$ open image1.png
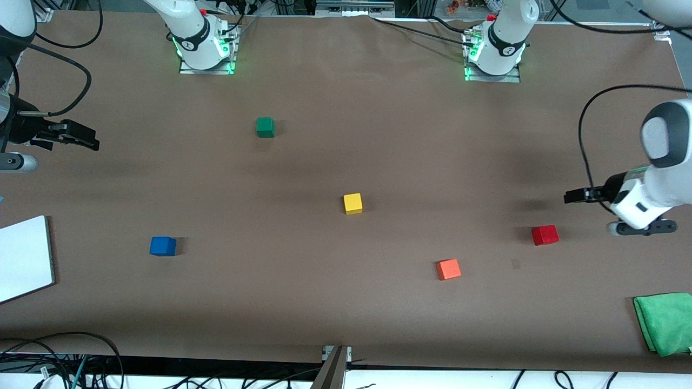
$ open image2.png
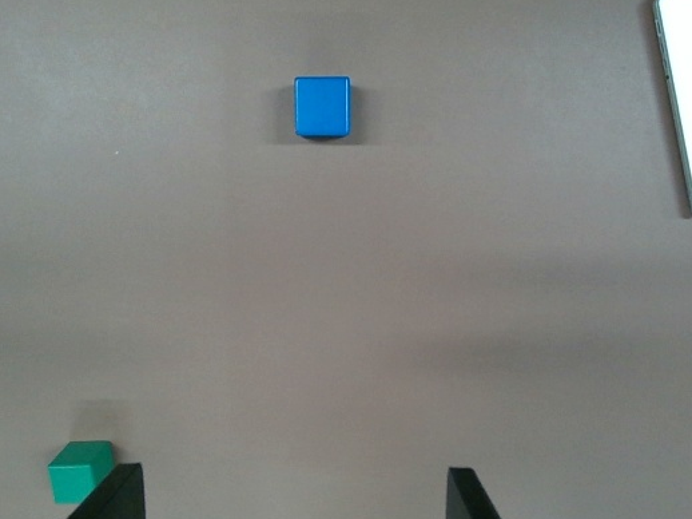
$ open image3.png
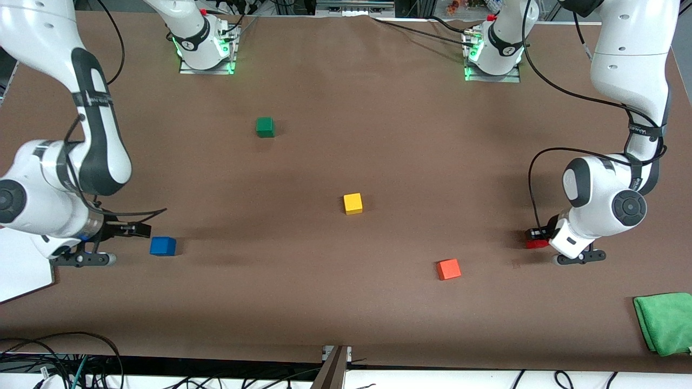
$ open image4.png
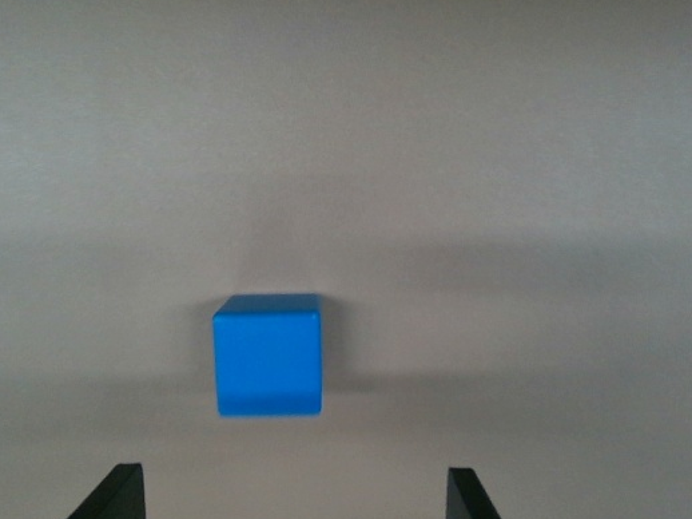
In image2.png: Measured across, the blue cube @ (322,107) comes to 5.1 centimeters.
